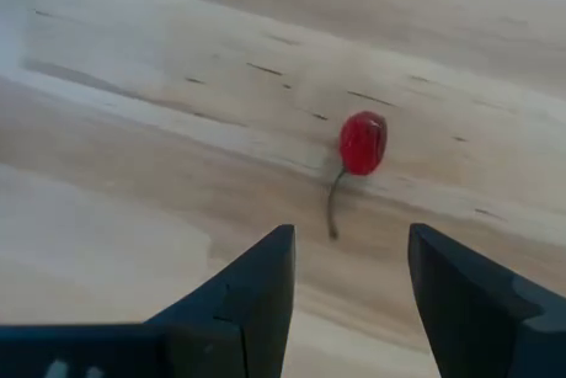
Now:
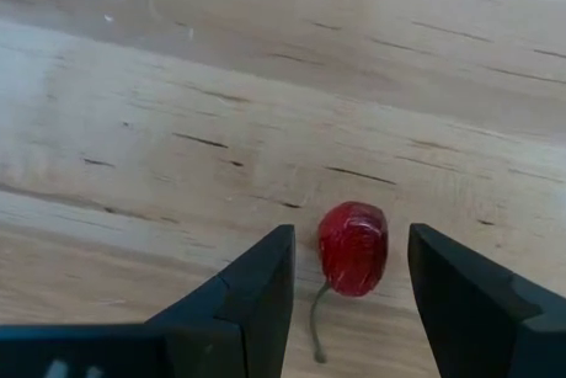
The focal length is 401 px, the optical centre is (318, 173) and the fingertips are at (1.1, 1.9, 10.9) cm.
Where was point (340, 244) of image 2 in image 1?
[356, 139]
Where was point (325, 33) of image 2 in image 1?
[352, 1]
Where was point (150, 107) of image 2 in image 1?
[233, 45]
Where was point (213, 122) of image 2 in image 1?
[274, 57]
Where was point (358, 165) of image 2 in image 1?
[371, 91]
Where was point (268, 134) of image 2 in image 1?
[310, 67]
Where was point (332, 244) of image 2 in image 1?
[350, 139]
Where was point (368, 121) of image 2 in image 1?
[380, 61]
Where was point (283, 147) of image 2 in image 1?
[320, 76]
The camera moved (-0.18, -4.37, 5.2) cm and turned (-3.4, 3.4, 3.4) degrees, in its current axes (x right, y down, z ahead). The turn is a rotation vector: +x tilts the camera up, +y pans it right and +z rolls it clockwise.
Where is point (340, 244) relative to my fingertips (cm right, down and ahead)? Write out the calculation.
In image 1: (356, 139)
Lens distortion: small
Corrected for the turn = (356, 139) rotated by (3.4, -3.4, -3.4) degrees = (329, 114)
Shift in y = 114 - 244 = -130 px
Pixels from centre = 114 - 173 = -59 px
Depth = (focal length * move down - pixels from centre * move ahead) / shift = (401 * (-4.37) - (-59) * 5.2) / (-130) = (-1752.37 - (-306.8)) / (-130) = -1445.57 / (-130) = 11.1 cm
Right of the camera = (x - centre x) * depth / focal length = (340 - 318) * 11.1 / 401 = 0.6 cm
Down from the camera = (y - centre y) * depth / focal length = (244 - 173) * 11.1 / 401 = 2.0 cm
Offset = (right, down, depth) - fingertips = (0.6, 2.0, 11.1) - (1.1, 1.9, 10.9) = (-0.5, 0.1, 0.2) cm
Would the fingertips close on that exact spot? yes
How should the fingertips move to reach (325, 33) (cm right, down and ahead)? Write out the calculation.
In image 1: (352, 1)
Lens distortion: small
Corrected for the turn = (352, 1) rotated by (3.4, -3.4, -3.4) degrees = (318, -29)
Shift in y = -29 - 33 = -62 px
Pixels from centre = -29 - 173 = -202 px
Depth = (focal length * move down - pixels from centre * move ahead) / shift = (401 * (-4.37) - (-202) * 5.2) / (-62) = (-1752.37 - (-1050.4)) / (-62) = -701.97 / (-62) = 11.3 cm
Right of the camera = (x - centre x) * depth / focal length = (325 - 318) * 11.3 / 401 = 0.2 cm
Down from the camera = (y - centre y) * depth / focal length = (33 - 173) * 11.3 / 401 = -3.9 cm
Offset = (right, down, depth) - fingertips = (0.2, -3.9, 11.3) - (1.1, 1.9, 10.9) = (-0.9, -5.8, 0.4) cm
Would the fingertips close on that exact spot? no
